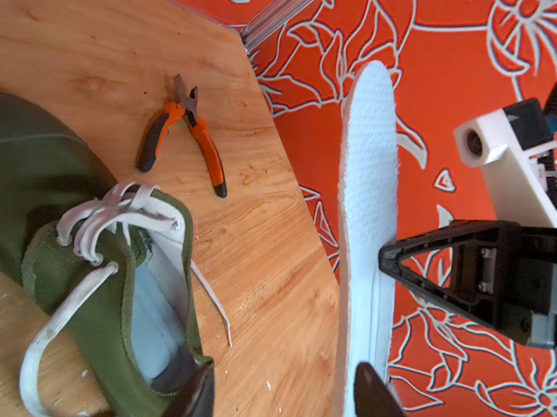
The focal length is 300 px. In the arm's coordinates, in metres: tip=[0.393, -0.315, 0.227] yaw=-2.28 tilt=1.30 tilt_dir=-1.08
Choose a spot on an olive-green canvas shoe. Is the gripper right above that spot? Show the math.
Olive-green canvas shoe: pixel (33, 199)
Going straight down, the gripper lands at: (32, 416)
Error right in the picture ≈ -0.060 m
Error up in the picture ≈ 0.109 m
Picture right, in the arm's axes = (cos(yaw), sin(yaw)) = (cos(-2.28), sin(-2.28)) = (-0.651, -0.759)
Picture up, in the arm's axes = (-sin(yaw), cos(yaw)) = (0.759, -0.651)
Move = error right * picture right + error up * picture up = -0.060 * (-0.651, -0.759) + 0.109 * (0.759, -0.651) = (0.122, -0.025) m
Target = tip + move = (0.393, -0.315) + (0.122, -0.025) = (0.515, -0.340) m
Length of the move = sqrt(0.122^2 + (-0.025)^2) = 0.125 m
Lined up (within 0.02 m)? 0.125 >= 0.02, so no
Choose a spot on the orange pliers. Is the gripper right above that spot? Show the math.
Orange pliers: pixel (183, 107)
Going straight down, the gripper lands at: (32, 416)
Error right in the picture ≈ 0.028 m
Error up in the picture ≈ 0.315 m
Picture right, in the arm's axes = (cos(yaw), sin(yaw)) = (cos(-2.28), sin(-2.28)) = (-0.651, -0.759)
Picture up, in the arm's axes = (-sin(yaw), cos(yaw)) = (0.759, -0.651)
Move = error right * picture right + error up * picture up = 0.028 * (-0.651, -0.759) + 0.315 * (0.759, -0.651) = (0.221, -0.226) m
Target = tip + move = (0.393, -0.315) + (0.221, -0.226) = (0.614, -0.541) m
Length of the move = sqrt(0.221^2 + (-0.226)^2) = 0.316 m
Lined up (within 0.02 m)? 0.316 >= 0.02, so no
